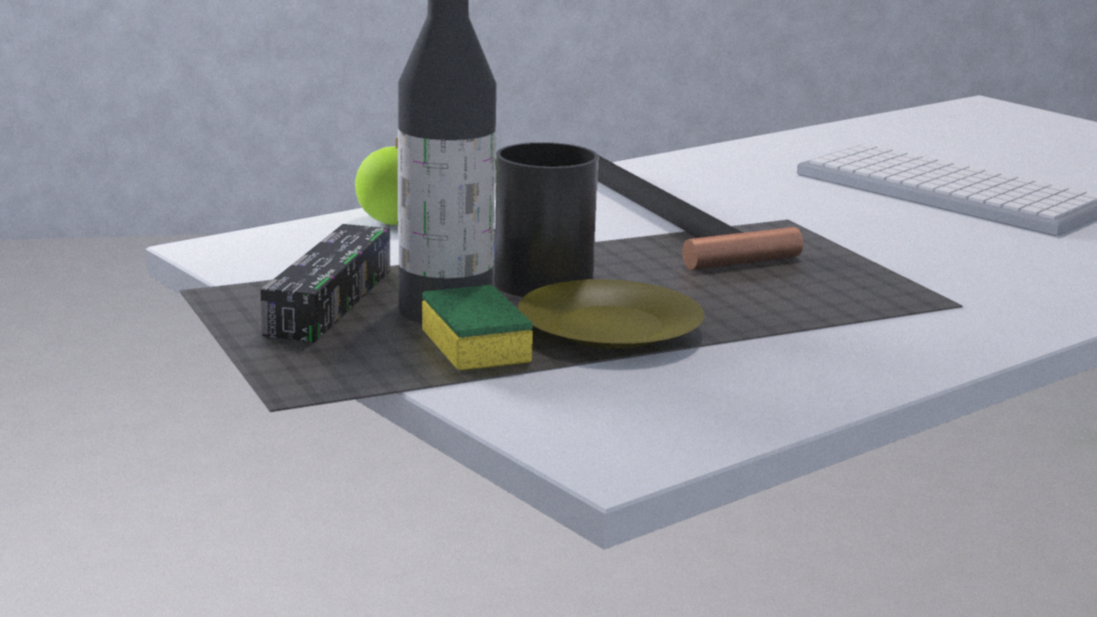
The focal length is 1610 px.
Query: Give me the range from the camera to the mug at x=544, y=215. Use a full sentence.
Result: Relative to the camera, the mug at x=544, y=215 sits at a depth of 1.31 m.
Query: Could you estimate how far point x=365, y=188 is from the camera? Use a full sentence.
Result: In this image, the depth of point x=365, y=188 is roughly 1.49 m.
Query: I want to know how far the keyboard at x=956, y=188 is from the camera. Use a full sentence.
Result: The keyboard at x=956, y=188 lies at roughly 1.64 m from the camera.
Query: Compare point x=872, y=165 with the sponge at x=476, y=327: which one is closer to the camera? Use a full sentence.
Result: Measured from the camera, the closer of point x=872, y=165 and the sponge at x=476, y=327 is the sponge at x=476, y=327.
